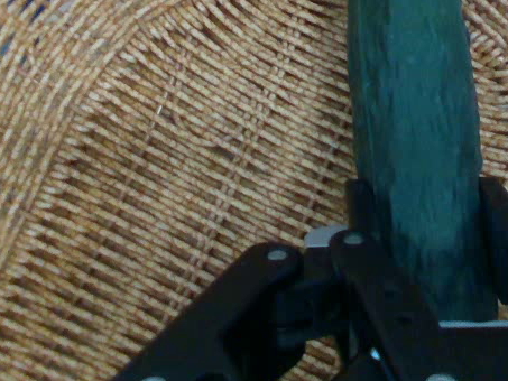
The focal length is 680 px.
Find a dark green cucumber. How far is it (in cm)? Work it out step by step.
Position in the image: (417, 113)
Opposite edges: (352, 114), (476, 104)
Span in the image = √((476 - 352)² + (114 - 104)²) = 124 px
Real span ≈ 3.5 cm
Distance from the camera = focal length × real span / span in the image = 680 × 3.5 / 124 = 19.2 cm
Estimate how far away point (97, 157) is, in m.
0.243
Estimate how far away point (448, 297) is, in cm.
17.1
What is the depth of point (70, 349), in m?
0.232
